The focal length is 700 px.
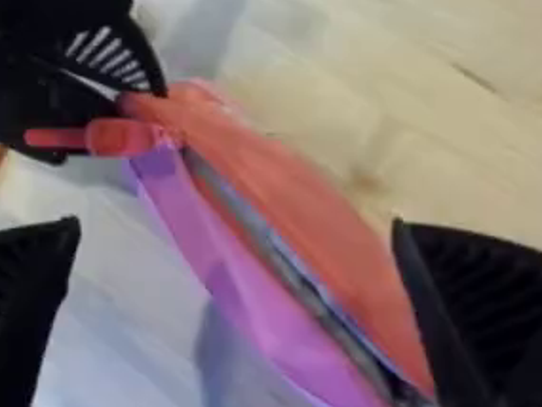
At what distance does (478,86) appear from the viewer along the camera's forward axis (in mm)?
400

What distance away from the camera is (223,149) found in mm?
326

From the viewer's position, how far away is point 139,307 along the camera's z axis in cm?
40.9

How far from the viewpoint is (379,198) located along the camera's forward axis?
39.9 centimetres

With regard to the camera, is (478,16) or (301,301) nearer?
(301,301)

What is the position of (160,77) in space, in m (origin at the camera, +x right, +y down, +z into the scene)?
(-0.055, -0.063, 0.342)

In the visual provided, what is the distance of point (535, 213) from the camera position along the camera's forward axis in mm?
387

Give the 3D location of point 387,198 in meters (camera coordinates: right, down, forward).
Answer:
(0.065, -0.003, 0.398)

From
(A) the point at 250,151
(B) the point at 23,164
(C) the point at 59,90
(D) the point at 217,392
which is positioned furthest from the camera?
(B) the point at 23,164

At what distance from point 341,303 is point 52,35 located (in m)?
0.180

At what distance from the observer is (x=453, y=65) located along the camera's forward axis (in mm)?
403

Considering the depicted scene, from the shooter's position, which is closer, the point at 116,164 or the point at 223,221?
the point at 223,221

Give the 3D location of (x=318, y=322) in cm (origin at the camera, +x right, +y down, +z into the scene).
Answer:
(2.3, 5.8, 34.8)

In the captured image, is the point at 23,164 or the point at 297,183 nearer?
the point at 297,183

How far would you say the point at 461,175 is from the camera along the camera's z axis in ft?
1.294

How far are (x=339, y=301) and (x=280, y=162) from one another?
72mm

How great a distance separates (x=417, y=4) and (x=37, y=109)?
0.231 m

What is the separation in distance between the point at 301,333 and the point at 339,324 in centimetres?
1.9

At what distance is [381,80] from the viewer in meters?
0.407

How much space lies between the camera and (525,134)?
39.3cm

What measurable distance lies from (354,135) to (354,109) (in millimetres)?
16

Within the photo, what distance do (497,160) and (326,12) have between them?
13.2 cm

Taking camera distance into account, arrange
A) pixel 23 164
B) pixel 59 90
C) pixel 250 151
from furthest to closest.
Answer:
pixel 23 164
pixel 250 151
pixel 59 90
